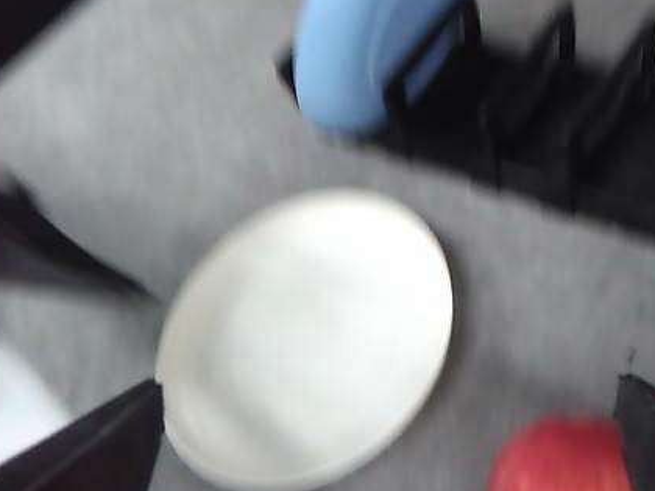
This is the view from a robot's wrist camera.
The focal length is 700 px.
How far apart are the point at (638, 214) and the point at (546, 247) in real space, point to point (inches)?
2.4 inches.
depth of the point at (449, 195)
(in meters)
0.483 meters.
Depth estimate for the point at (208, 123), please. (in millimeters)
641 millimeters.
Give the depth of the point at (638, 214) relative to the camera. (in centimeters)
38.9 centimeters.
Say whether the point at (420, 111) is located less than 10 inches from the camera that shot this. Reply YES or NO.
NO.
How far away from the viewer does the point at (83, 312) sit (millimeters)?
570 millimeters.
